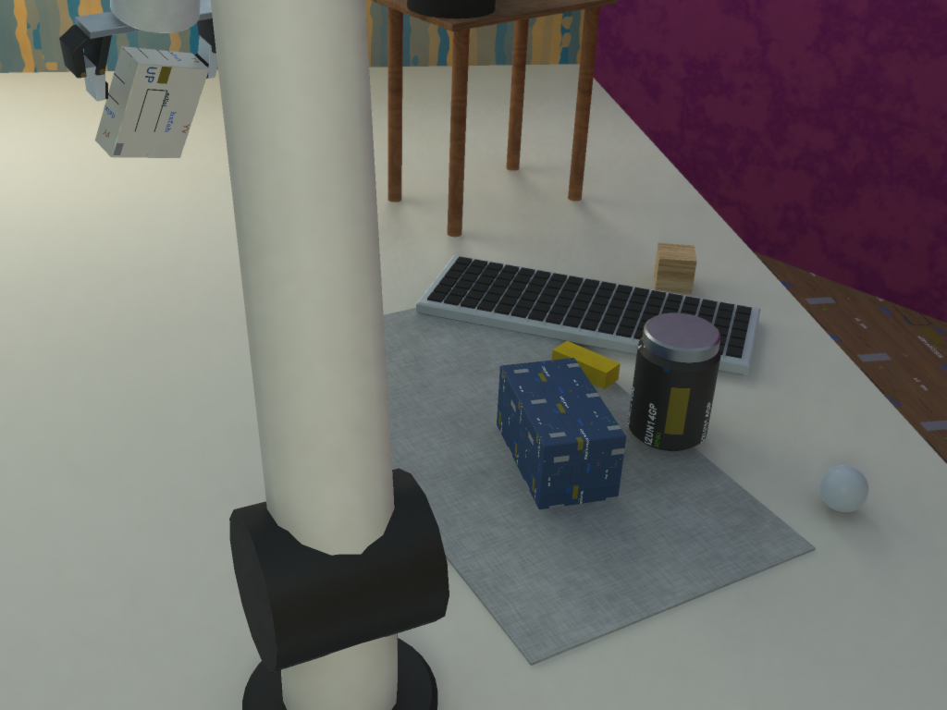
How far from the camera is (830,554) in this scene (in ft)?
2.95

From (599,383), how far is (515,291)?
0.18 meters

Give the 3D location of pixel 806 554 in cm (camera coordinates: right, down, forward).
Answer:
(27.0, 16.1, 89.8)

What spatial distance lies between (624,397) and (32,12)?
1314 millimetres

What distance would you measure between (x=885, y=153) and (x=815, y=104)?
255 mm

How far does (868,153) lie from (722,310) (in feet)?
7.32

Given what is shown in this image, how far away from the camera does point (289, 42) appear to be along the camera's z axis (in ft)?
1.64

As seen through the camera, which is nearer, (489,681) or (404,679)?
(404,679)

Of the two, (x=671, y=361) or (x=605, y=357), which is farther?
(x=605, y=357)

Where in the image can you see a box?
(151, 104)

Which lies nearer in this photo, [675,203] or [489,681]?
[489,681]

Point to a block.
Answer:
[590, 362]

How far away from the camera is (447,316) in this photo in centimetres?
120.1

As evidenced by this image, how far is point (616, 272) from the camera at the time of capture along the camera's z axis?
132.5 cm

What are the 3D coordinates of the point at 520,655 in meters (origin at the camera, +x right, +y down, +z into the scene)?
(0.033, 0.215, 0.791)

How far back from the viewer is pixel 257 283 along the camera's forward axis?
556mm

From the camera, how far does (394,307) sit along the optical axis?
48.34 inches

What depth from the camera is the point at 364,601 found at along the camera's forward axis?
0.62 meters

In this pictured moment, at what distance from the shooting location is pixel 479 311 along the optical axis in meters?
1.19
